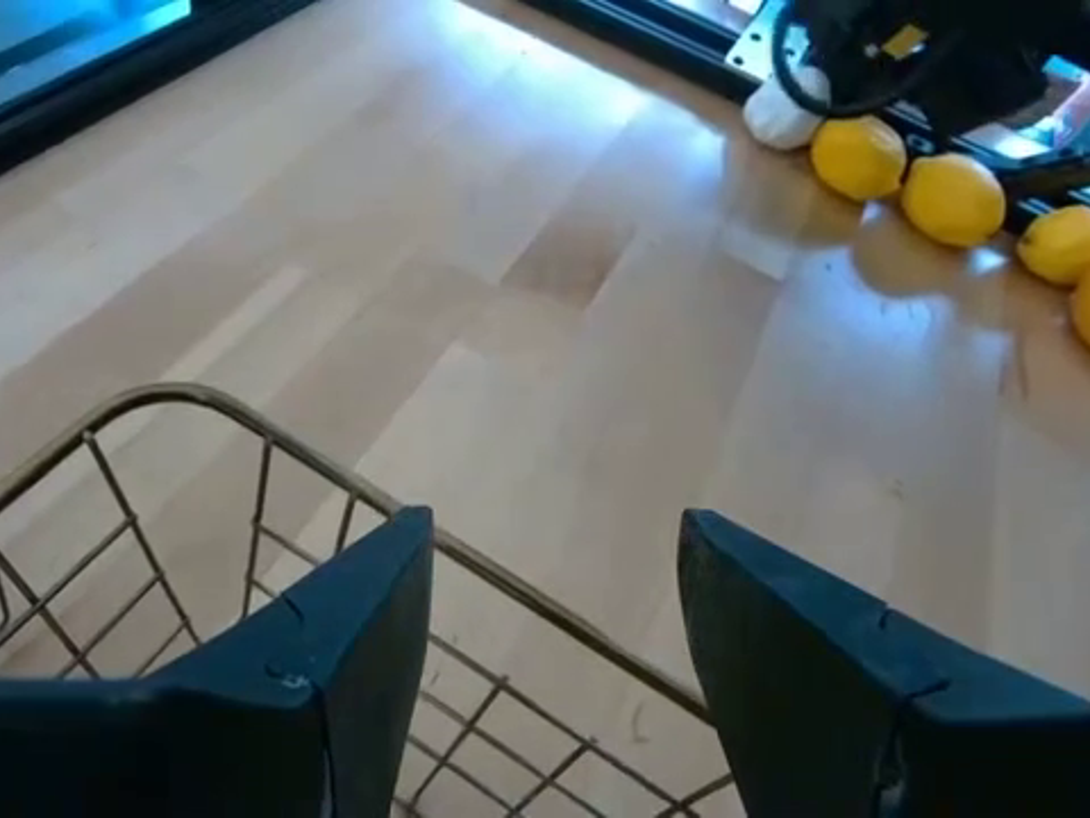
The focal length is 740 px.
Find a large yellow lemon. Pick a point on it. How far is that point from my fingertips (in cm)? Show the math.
Where the fingertips would meet: at (538, 544), depth ≈ 11.0 cm
Large yellow lemon: at (954, 205), depth ≈ 48.2 cm
Ahead = object depth - fingertip depth = 48.2 - 11.0 = 37.2 cm
Right of the fingertips ≈ 31.1 cm
Down from the fingertips ≈ -15.8 cm
Total distance = √(ahead² + right² + down²) = √(37.2² + 31.1² + (-15.8)²) = 51.0 cm
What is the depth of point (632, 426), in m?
0.358
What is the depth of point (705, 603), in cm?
9.0
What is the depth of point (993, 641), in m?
0.328
